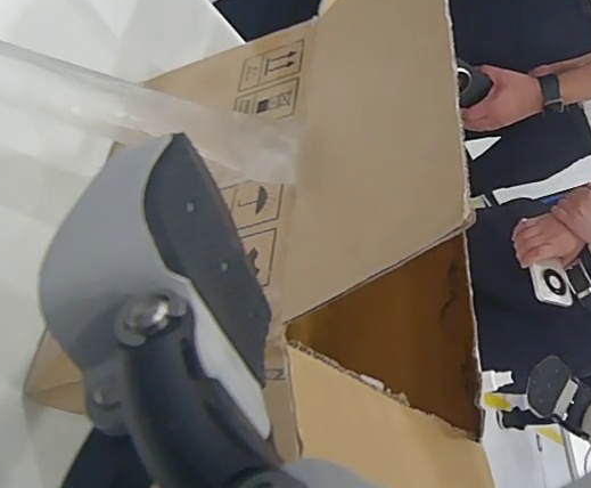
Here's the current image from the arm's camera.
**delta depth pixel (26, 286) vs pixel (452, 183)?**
17.0 centimetres

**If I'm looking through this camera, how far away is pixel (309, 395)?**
27.1 centimetres

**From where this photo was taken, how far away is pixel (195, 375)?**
8.4 centimetres

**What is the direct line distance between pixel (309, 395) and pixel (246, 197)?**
11.5 centimetres

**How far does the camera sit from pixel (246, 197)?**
32.5 centimetres

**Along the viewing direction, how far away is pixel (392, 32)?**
28.2 centimetres

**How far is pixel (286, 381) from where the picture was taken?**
26.8 centimetres

